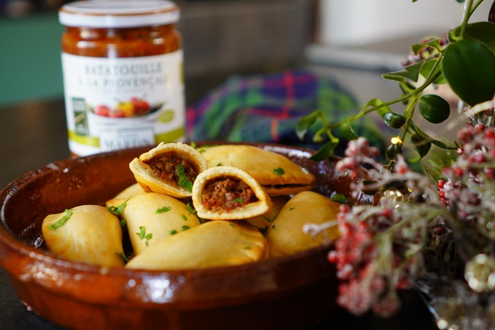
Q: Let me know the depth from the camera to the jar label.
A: About 61.1 cm from the camera.
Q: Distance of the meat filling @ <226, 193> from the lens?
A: It's 46.7 cm away.
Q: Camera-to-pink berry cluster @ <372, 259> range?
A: Estimated at 38.8 cm.
